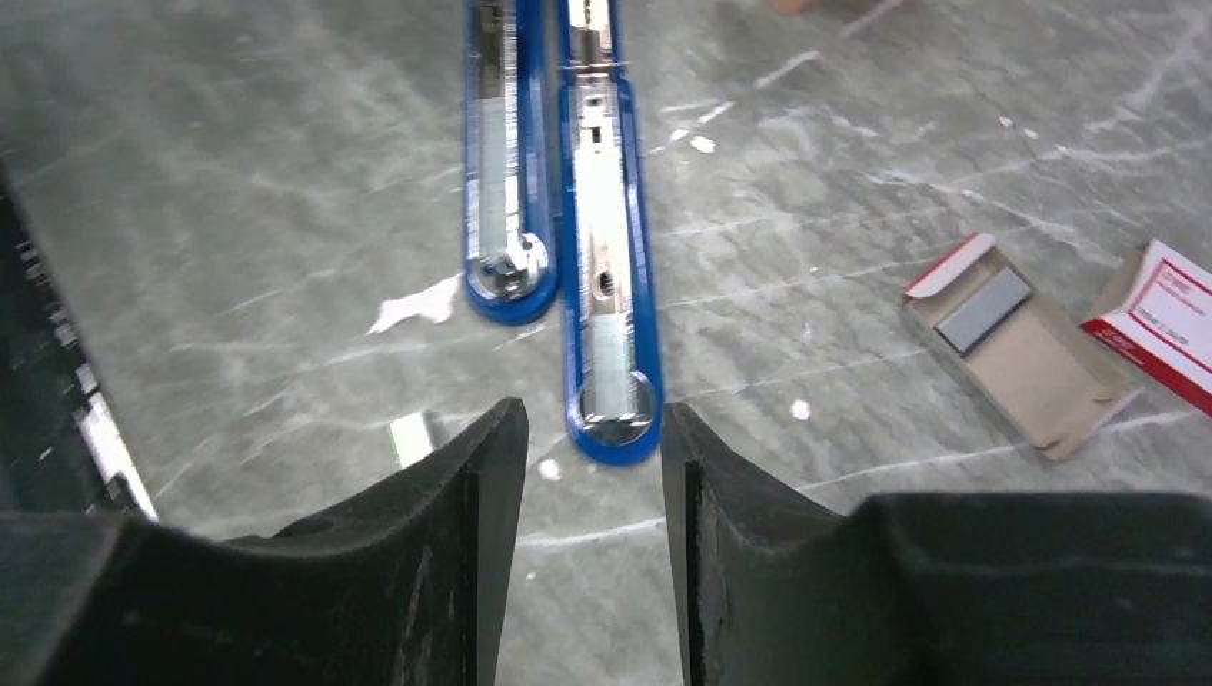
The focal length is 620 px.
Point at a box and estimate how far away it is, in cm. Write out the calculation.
Position in the image: (1036, 365)
Edge pixels: (936, 265), (1096, 428)
Span in the image = √((1096 - 936)² + (428 - 265)²) = 228 px
True span ≈ 8.0 cm
Distance = focal length × true span / span in the image = 620 × 8.0 / 228 = 21.8 cm
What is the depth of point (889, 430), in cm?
22.6
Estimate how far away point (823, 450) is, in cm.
22.5
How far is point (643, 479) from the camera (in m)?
0.23
